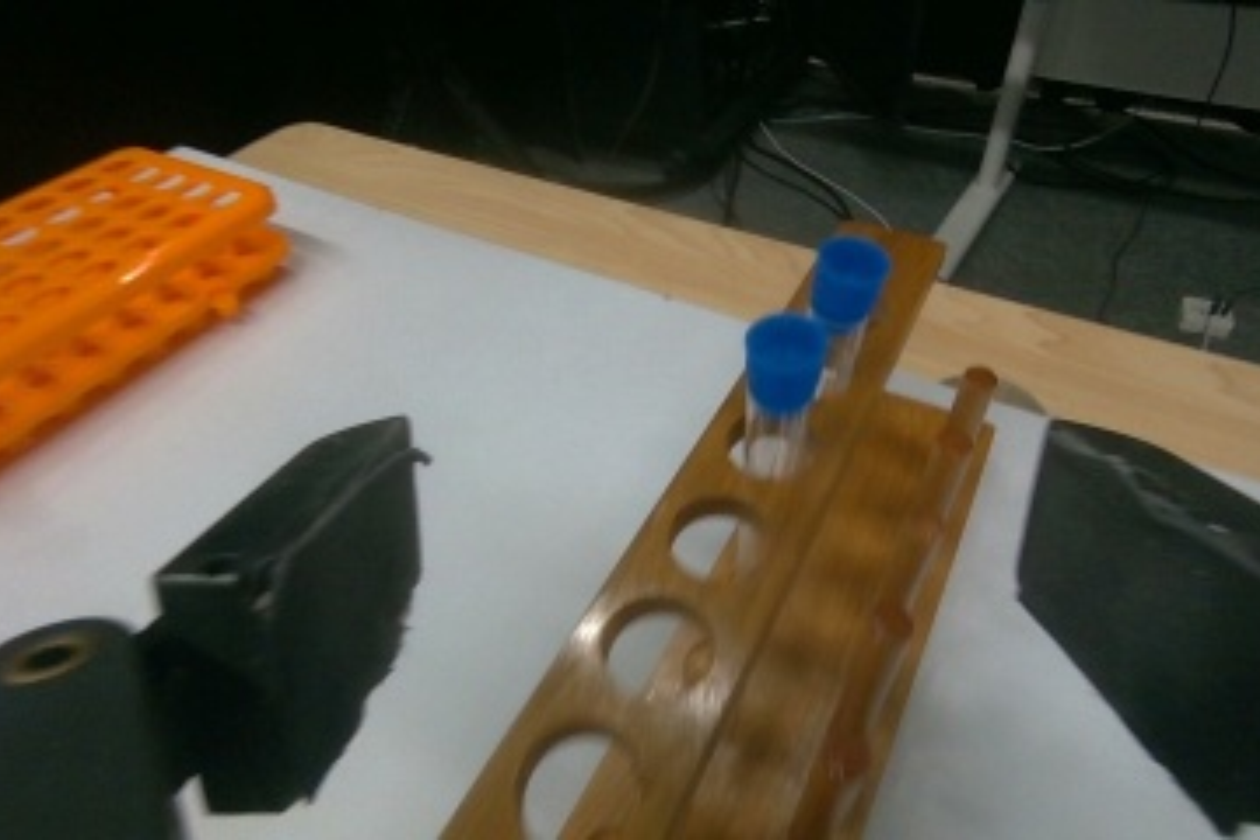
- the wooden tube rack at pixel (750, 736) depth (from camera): 20.7 centimeters
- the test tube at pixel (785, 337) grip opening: 1.3 centimeters
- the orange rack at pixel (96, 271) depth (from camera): 34.0 centimeters
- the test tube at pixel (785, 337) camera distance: 15.4 centimeters
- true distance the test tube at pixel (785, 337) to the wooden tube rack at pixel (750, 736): 11.6 centimeters
